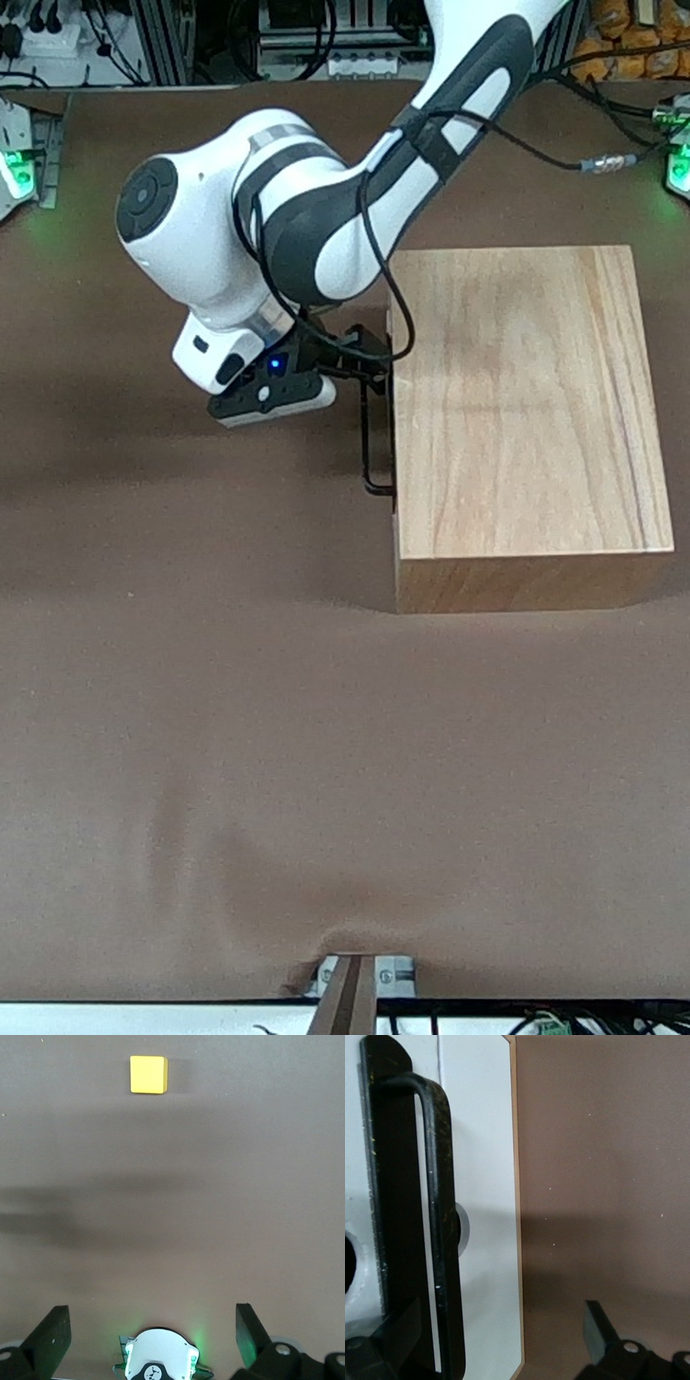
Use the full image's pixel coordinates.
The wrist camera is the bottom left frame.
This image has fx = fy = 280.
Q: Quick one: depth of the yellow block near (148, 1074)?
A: 16 inches
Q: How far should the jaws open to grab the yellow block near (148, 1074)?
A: 2 inches
